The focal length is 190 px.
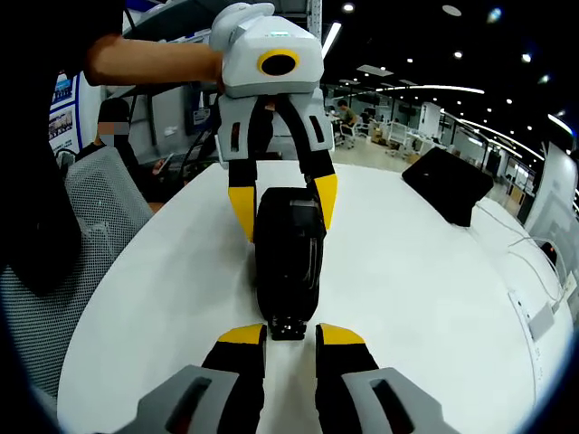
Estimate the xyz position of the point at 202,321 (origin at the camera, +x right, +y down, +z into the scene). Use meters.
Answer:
(-0.074, 0.075, 0.132)

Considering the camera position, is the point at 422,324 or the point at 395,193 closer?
the point at 422,324

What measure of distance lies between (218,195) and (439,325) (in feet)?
1.19

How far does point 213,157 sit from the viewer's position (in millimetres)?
876

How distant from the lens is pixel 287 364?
0.11 m

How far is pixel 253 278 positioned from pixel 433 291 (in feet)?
0.63

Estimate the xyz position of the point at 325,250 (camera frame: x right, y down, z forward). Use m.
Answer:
(0.037, 0.022, 0.211)

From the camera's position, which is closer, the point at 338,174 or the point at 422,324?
the point at 422,324

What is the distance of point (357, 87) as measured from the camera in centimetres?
421.8

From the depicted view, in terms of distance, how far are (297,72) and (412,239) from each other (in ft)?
0.81

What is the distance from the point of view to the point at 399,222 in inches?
10.45

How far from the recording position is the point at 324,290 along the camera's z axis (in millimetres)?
166

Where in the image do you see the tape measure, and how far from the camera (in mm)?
(288, 245), 110 mm

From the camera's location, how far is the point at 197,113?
1759mm

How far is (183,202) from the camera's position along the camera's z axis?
298 mm

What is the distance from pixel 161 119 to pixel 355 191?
2.27m

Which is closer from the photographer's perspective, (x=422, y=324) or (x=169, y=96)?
(x=422, y=324)

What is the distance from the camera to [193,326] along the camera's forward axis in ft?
0.42
